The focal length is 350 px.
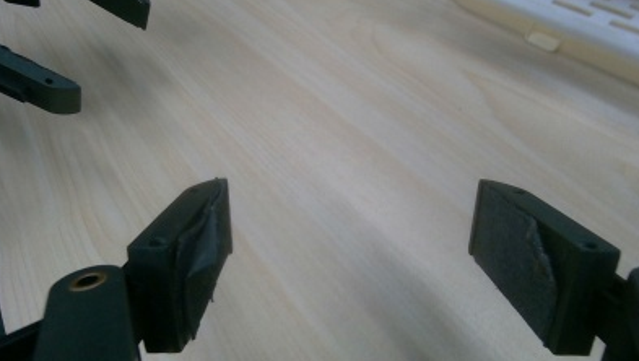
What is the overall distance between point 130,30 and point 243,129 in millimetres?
155

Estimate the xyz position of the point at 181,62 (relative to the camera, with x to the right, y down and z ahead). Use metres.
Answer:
(-0.096, -0.082, 0.243)

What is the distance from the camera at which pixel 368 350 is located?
13.5 centimetres

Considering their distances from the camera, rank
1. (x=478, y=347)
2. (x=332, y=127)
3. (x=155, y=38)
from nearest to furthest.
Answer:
(x=478, y=347) → (x=332, y=127) → (x=155, y=38)

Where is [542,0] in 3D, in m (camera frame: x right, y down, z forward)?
(0.127, -0.103, 0.200)

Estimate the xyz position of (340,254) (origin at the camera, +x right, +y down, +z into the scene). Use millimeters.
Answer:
(9, 32, 156)

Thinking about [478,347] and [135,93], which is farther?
[135,93]

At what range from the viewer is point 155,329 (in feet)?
0.224

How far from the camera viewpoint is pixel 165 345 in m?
0.069

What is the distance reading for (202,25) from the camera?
0.263 metres

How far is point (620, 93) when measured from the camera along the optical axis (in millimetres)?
174

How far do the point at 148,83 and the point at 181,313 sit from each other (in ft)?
0.691

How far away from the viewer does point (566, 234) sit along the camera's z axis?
68 mm

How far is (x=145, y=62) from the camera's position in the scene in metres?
0.249

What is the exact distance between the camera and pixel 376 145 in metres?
0.182

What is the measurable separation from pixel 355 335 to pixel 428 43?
172mm

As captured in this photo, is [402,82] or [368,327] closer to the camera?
[368,327]

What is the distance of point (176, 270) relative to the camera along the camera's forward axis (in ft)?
0.219

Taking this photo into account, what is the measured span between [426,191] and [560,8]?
134mm

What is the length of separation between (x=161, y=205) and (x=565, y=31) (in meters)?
0.232

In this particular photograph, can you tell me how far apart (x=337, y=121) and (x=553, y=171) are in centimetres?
10.6

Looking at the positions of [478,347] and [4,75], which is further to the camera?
[4,75]

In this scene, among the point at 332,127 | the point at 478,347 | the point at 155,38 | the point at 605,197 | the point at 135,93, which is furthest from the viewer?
the point at 155,38
